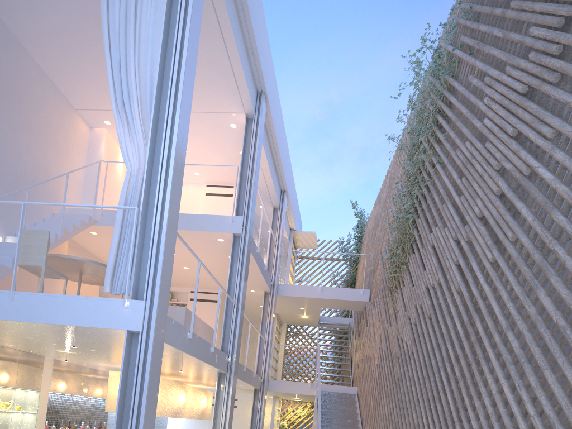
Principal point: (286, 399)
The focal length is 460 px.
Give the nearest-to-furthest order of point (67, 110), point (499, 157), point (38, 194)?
1. point (499, 157)
2. point (38, 194)
3. point (67, 110)

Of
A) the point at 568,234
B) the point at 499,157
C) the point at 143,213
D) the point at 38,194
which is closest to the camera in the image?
the point at 568,234

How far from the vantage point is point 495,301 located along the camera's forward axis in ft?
6.93

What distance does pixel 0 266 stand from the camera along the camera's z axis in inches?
131

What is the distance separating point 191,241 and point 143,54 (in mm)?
2027

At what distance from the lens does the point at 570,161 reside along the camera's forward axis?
160cm

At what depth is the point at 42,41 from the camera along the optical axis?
12.4ft

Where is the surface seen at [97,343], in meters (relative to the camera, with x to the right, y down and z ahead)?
(-1.28, -0.38, 3.12)

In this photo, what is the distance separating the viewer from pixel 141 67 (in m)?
2.69

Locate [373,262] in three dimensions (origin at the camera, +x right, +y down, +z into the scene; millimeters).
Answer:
(1189, -1845, 6214)

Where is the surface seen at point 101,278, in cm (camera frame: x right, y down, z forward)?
(-131, -86, 328)

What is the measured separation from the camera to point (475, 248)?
2408mm

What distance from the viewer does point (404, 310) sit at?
3.91 meters

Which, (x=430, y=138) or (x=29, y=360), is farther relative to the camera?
(x=29, y=360)

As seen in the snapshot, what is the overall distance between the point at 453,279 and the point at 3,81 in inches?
151

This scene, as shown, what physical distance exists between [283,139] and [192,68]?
10.6 ft

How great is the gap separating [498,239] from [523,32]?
1.00 metres

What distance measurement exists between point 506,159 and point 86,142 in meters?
4.41

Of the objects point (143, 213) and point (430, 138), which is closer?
point (143, 213)

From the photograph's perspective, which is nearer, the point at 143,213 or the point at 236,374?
the point at 143,213

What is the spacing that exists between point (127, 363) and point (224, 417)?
184 cm

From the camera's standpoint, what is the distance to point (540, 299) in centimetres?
171

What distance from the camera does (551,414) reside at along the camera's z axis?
1563 mm
